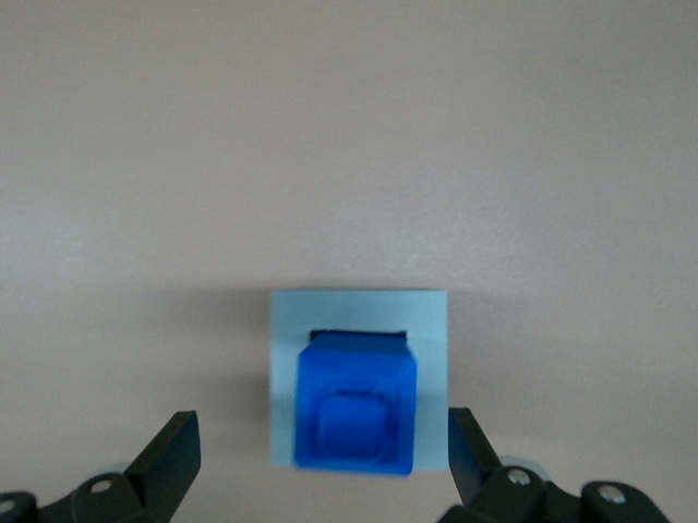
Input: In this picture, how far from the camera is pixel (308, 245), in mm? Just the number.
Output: 301
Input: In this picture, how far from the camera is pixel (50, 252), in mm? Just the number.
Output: 308
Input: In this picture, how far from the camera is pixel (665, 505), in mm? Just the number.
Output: 283
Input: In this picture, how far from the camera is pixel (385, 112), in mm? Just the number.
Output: 303
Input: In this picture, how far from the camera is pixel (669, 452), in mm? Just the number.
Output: 284
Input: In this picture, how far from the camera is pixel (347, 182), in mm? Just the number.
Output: 302
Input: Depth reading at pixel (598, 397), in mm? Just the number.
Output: 288
